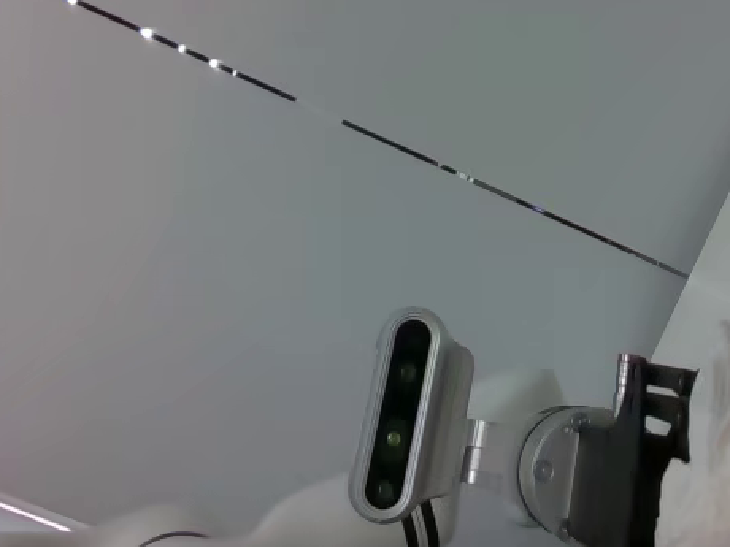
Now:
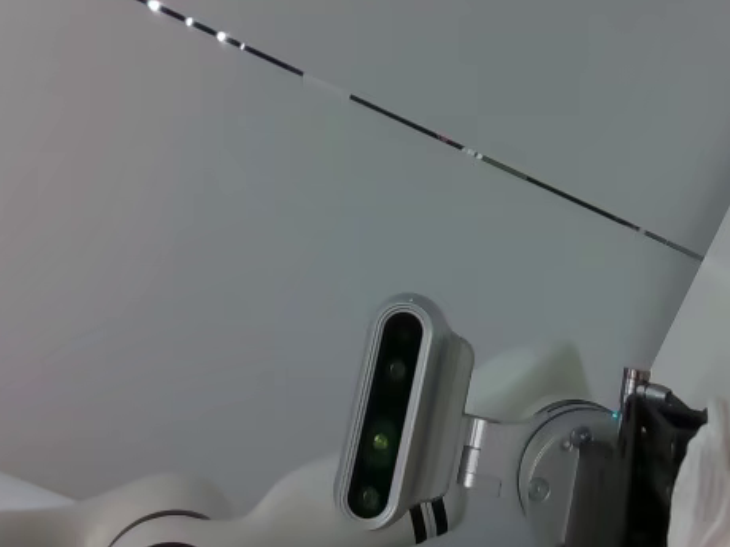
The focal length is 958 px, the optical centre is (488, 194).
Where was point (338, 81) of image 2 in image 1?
[330, 106]
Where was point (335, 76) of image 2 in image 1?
[326, 101]
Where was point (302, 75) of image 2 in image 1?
[294, 100]
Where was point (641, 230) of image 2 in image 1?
[629, 250]
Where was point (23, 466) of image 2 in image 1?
[16, 489]
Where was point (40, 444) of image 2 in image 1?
[34, 467]
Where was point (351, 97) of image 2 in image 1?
[344, 122]
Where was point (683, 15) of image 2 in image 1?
[663, 40]
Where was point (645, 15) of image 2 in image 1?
[627, 40]
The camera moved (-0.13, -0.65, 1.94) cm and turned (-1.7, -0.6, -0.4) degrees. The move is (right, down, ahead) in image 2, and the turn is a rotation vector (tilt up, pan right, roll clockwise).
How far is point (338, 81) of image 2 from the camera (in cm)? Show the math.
Same point in image 1: (330, 106)
Lens distortion: small
With the camera's turn undone = (330, 106) rotated by (1.7, 0.6, 0.4) degrees = (341, 76)
Parallax in y = 76 - 81 = -5 px, too small to triangulate
Depth ≈ 84.0 cm
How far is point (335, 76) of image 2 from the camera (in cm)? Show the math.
Same point in image 1: (326, 101)
Lens distortion: small
With the camera's turn undone = (326, 101) rotated by (1.7, 0.6, 0.4) degrees = (337, 71)
Parallax in y = 71 - 76 = -5 px, too small to triangulate
Depth ≈ 83.9 cm
